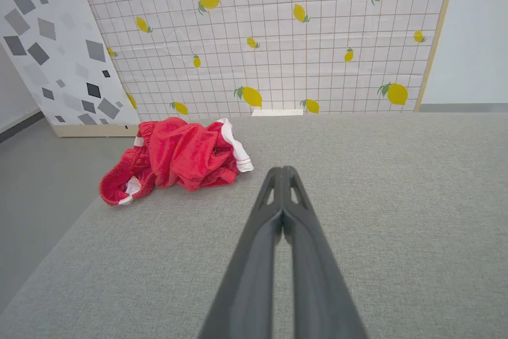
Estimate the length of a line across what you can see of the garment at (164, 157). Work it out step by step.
Actual size ≈ 17.4 cm
Edge pixels: (114, 167), (240, 142)
Size in the image = √((240 - 114)² + (167 - 142)²) = 128 px
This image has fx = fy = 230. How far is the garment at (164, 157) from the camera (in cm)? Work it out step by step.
Distance from the camera = focal length × actual size / size in the image = 230 × 17.4 / 128 = 31.3 cm
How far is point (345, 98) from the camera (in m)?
0.952
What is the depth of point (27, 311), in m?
0.229
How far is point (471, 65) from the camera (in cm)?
94.7
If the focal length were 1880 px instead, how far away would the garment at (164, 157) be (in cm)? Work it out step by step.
Distance from the camera = focal length × actual size / size in the image = 1880 × 17.4 / 128 = 255.6 cm
